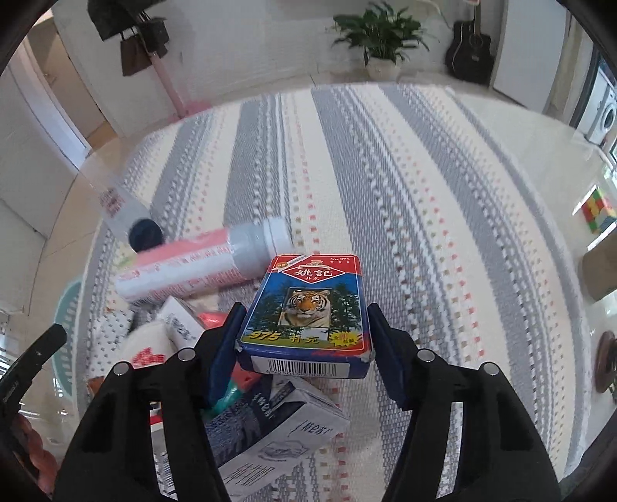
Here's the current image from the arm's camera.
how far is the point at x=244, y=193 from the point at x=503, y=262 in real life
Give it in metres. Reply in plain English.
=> The 3D distance between the point at x=503, y=262 and the point at x=244, y=193 comes to 0.281 metres.
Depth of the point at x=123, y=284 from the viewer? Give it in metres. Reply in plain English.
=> The scene depth at the point at x=123, y=284 is 0.164 metres.
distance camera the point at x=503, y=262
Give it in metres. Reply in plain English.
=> Looking through the camera, the point at x=503, y=262 is about 0.175 metres away.
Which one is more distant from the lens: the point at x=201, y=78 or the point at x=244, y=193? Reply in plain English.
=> Ranking the point at x=201, y=78 and the point at x=244, y=193 by depth, the farther comes out as the point at x=201, y=78.
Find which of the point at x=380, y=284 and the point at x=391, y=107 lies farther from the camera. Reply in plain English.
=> Measured from the camera, the farther of the point at x=380, y=284 and the point at x=391, y=107 is the point at x=391, y=107.
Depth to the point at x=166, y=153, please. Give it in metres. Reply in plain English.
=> The scene depth at the point at x=166, y=153 is 0.321 metres.
